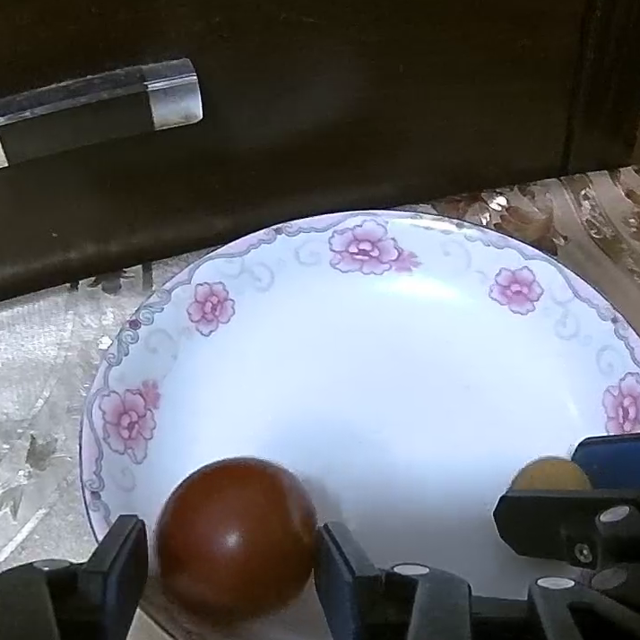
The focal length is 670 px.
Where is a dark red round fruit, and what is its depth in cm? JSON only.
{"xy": [237, 528], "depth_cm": 13.3}
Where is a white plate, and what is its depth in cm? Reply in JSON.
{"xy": [402, 358], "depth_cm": 22.7}
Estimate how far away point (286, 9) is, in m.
0.213
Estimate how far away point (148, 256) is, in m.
0.273
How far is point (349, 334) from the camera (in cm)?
23.6
